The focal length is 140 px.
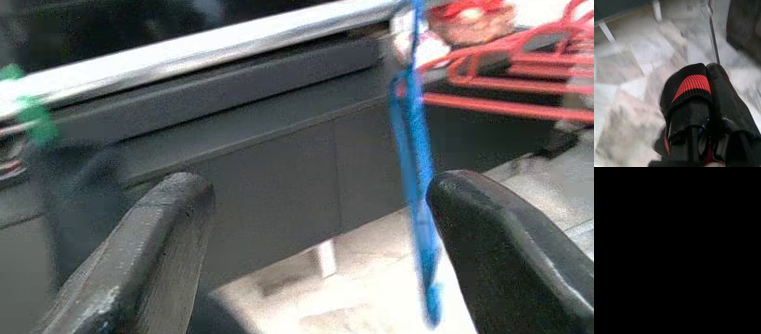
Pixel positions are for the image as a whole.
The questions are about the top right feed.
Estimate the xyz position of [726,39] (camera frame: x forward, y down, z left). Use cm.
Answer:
(97.3, -30.8, -34.1)

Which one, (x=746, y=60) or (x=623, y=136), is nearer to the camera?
(x=623, y=136)

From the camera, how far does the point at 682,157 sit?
0.211 ft

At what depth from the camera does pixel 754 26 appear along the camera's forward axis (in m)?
0.684

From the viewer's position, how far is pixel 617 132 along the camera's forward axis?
2.344ft

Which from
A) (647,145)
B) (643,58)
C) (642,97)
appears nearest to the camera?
(647,145)

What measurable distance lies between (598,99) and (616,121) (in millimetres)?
175

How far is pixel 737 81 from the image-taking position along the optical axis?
82.3 cm

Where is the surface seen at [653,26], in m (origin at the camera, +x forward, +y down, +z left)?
(1.064, -0.429, 0.177)

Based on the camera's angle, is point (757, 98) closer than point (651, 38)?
Yes

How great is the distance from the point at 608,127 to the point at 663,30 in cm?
73.5

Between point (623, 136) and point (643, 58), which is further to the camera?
point (643, 58)

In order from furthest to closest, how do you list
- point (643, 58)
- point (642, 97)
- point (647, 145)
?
point (643, 58) → point (642, 97) → point (647, 145)

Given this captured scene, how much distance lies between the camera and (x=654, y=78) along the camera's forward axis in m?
0.854

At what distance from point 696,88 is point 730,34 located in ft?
3.022

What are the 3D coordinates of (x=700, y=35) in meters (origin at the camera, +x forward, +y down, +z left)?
(1.003, -0.344, -0.165)

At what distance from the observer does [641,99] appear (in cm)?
79.5

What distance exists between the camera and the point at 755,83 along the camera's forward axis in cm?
81.6

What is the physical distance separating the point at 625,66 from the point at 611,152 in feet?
1.599

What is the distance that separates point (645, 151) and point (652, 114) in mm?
175

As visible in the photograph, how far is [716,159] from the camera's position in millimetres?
71

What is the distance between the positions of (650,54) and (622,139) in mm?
533

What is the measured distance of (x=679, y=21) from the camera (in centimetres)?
108.2
